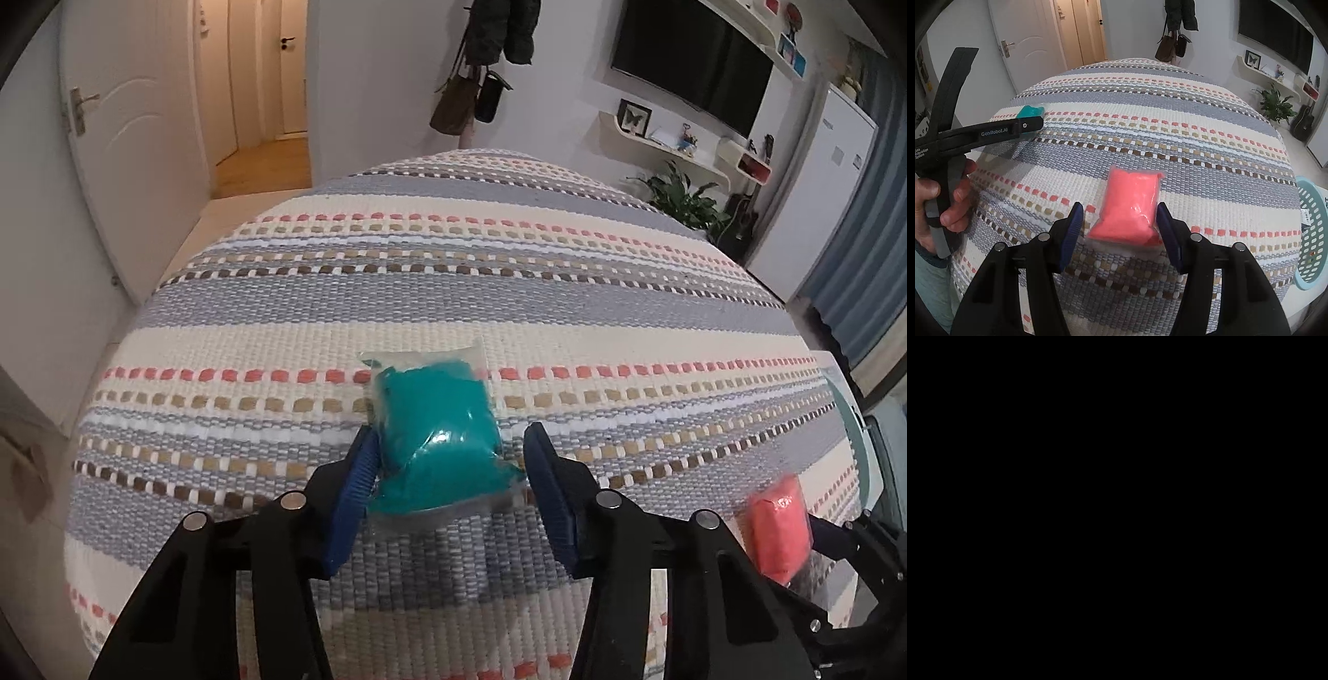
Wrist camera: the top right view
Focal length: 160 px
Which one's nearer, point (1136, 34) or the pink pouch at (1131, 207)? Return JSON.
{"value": "pink pouch at (1131, 207)"}
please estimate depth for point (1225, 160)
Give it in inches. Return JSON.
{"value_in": 5.9}
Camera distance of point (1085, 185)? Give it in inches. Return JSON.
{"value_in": 5.8}
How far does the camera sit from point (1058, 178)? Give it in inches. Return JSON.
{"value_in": 6.1}
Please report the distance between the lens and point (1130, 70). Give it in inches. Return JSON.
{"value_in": 11.6}
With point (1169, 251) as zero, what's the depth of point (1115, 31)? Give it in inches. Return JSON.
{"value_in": 42.9}
